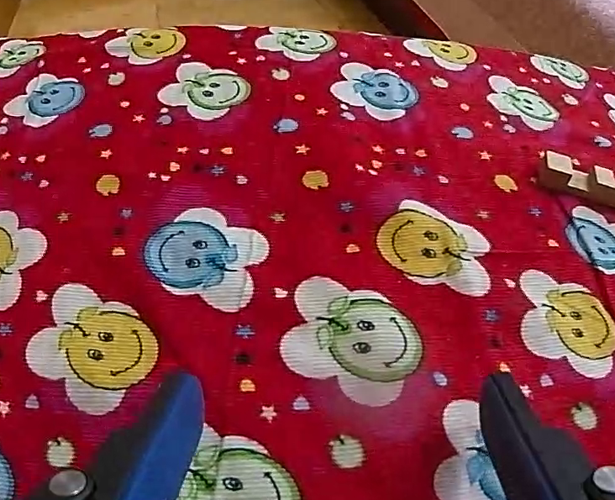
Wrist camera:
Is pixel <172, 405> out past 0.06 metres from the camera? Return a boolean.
True
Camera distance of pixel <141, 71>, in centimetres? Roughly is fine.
Approximately 22 centimetres.
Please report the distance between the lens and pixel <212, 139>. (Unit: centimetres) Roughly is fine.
Approximately 19 centimetres.
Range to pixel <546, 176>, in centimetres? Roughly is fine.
Approximately 19 centimetres.
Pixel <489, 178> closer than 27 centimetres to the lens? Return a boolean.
True
